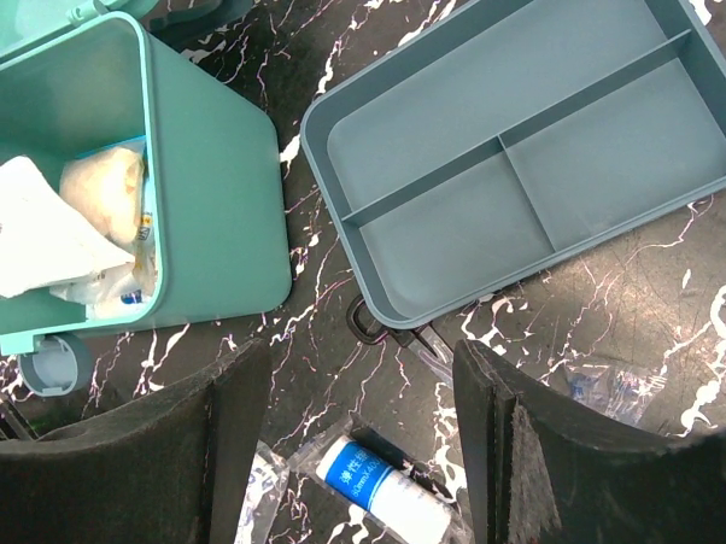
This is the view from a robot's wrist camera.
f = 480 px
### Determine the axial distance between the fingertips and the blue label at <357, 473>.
0.016 m

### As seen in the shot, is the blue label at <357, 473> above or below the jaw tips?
below

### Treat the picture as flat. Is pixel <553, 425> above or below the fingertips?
below

